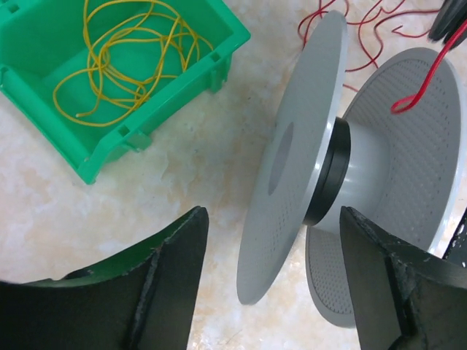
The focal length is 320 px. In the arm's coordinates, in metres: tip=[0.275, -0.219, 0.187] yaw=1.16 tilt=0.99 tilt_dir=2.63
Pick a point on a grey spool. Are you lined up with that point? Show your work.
Grey spool: pixel (424, 133)
Where the gripper would land, going straight down: (269, 215)
Gap right in the picture ≈ 0.079 m
Gap up in the picture ≈ 0.042 m
Picture right, in the arm's axes = (cos(yaw), sin(yaw)) = (cos(1.16), sin(1.16)) = (0.399, 0.917)
Picture up, in the arm's axes = (-sin(yaw), cos(yaw)) = (-0.917, 0.399)
Move = gap right × picture right + gap up × picture up = 0.079 × (0.399, 0.917) + 0.042 × (-0.917, 0.399) = (-0.007, 0.089) m
Goal = tip + move = (0.275, -0.219) + (-0.007, 0.089) = (0.268, -0.130) m
Length of the move = √((-0.007)² + 0.089²) = 0.089 m
Lined up (within 0.02 m)? 0.089 ≥ 0.02, so no
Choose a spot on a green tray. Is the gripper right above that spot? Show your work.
Green tray: pixel (20, 34)
Where the gripper would land, going straight down: (269, 215)
Gap right in the picture ≈ -0.177 m
Gap up in the picture ≈ 0.133 m
Picture right, in the arm's axes = (cos(yaw), sin(yaw)) = (cos(1.16), sin(1.16)) = (0.399, 0.917)
Picture up, in the arm's axes = (-sin(yaw), cos(yaw)) = (-0.917, 0.399)
Move = gap right × picture right + gap up × picture up = -0.177 × (0.399, 0.917) + 0.133 × (-0.917, 0.399) = (-0.193, -0.109) m
Goal = tip + move = (0.275, -0.219) + (-0.193, -0.109) = (0.082, -0.328) m
Length of the move = √((-0.193)² + (-0.109)²) = 0.222 m
Lined up (within 0.02 m)? 0.222 ≥ 0.02, so no
